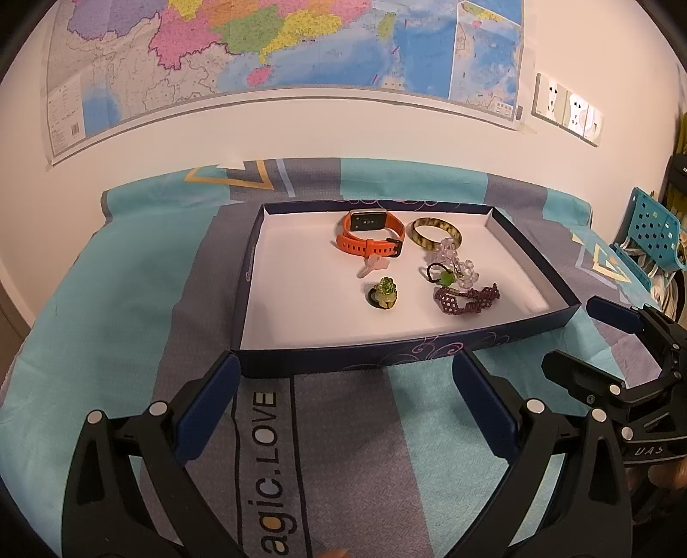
[request] Of the two, the surface at (342, 324) and the shallow dark-blue box tray at (387, 350), which is closest to the camera? (Use "not visible" if it's out of view.)
[reply] the shallow dark-blue box tray at (387, 350)
[request] The pink clip at (373, 265) from the surface at (166, 315), distance? Report lengths in inches. (Use "not visible" if it's out of view.)
[reply] 7.5 in
[request] Next, the distance between the surface at (464, 212) and the surface at (169, 226). Report lengths in inches.
[reply] 15.4 in
